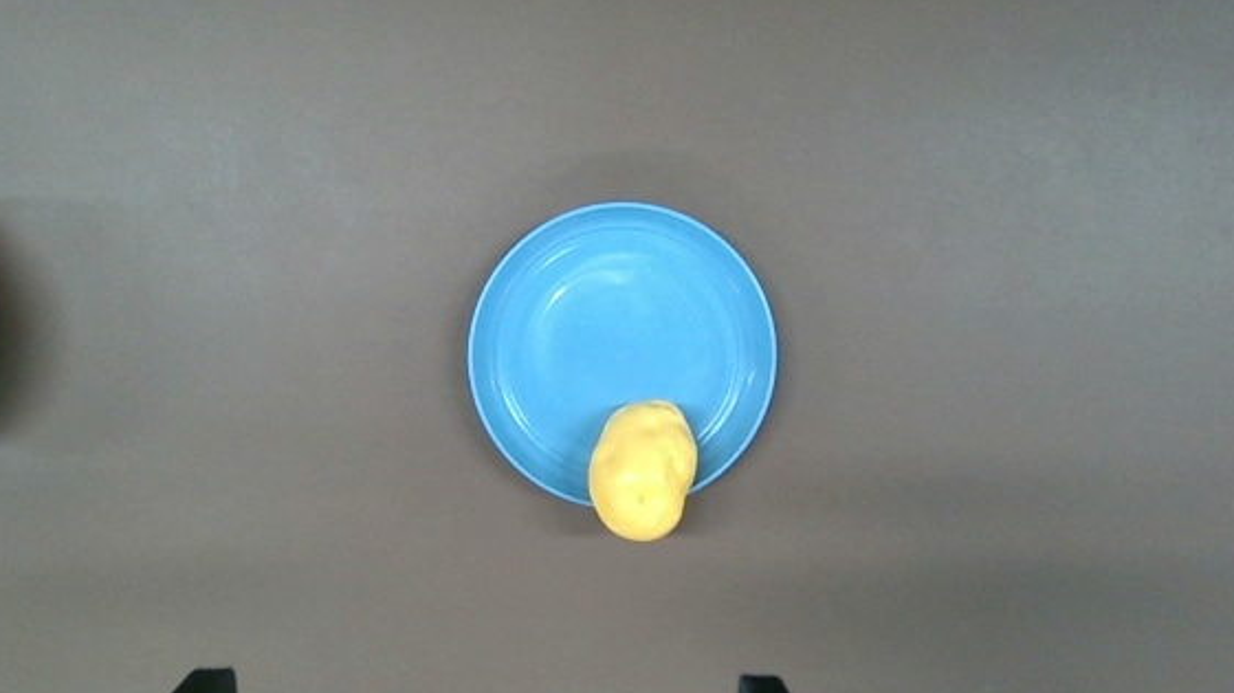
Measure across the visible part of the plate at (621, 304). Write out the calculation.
True size ≈ 20.1 cm
Edges: (470, 368), (775, 331)
Apparent size = √((775 − 470)² + (368 − 331)²) = 307 px
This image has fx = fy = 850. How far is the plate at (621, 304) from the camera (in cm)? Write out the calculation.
Distance = focal length × true size / apparent size = 850 × 20.1 / 307 = 55.7 cm
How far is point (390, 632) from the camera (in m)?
0.61
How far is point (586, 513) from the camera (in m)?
0.59
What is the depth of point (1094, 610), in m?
0.57
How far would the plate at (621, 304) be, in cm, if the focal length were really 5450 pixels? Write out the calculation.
Distance = focal length × true size / apparent size = 5450 × 20.1 / 307 = 356.8 cm
